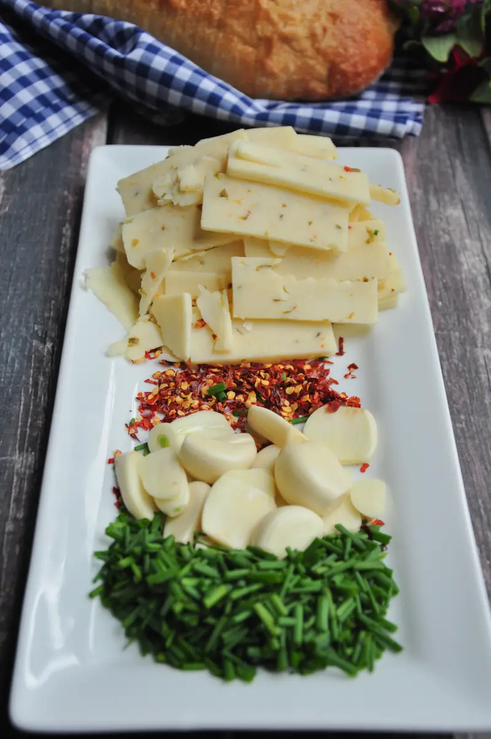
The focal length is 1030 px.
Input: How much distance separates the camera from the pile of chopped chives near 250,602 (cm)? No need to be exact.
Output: 34 cm.
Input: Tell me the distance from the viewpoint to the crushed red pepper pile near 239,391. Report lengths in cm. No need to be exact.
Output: 42 cm.
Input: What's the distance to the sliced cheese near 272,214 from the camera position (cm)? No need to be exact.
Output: 43 cm.
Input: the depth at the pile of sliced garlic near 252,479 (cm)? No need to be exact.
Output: 38 cm.
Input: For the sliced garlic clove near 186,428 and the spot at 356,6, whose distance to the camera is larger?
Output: The spot at 356,6.
